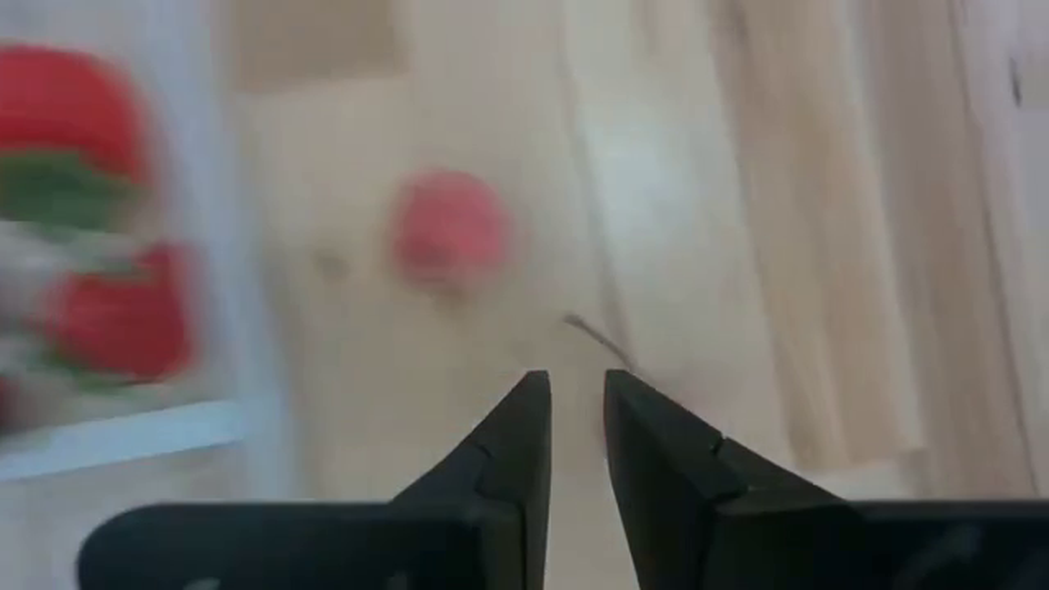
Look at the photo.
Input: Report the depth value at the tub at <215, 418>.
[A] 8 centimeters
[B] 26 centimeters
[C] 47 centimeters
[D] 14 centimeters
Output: [D] 14 centimeters
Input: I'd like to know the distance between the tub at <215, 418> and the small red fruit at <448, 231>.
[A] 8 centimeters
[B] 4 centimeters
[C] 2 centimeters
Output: [A] 8 centimeters
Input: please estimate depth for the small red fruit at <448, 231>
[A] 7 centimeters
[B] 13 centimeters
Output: [B] 13 centimeters
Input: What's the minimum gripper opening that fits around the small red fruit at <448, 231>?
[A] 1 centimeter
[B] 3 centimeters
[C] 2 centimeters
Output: [B] 3 centimeters
